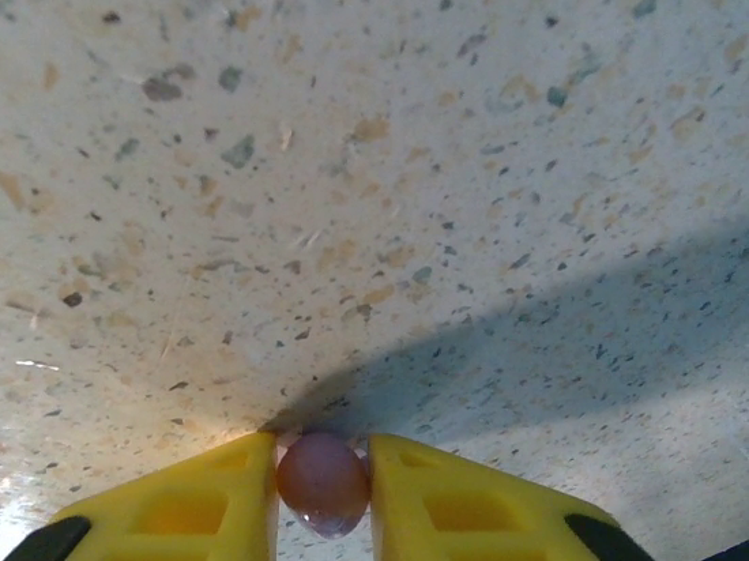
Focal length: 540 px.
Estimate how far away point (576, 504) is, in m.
0.065
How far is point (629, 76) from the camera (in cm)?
6.1
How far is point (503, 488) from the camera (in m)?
0.069
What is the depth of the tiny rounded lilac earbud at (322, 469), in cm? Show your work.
Physical size ≈ 1.7 cm
Edge pixels: (322, 432), (322, 535)
Apparent size = 535 - 432 = 103 px
Depth = focal length × physical size / apparent size = 540 × 1.7 / 103 = 8.9 cm
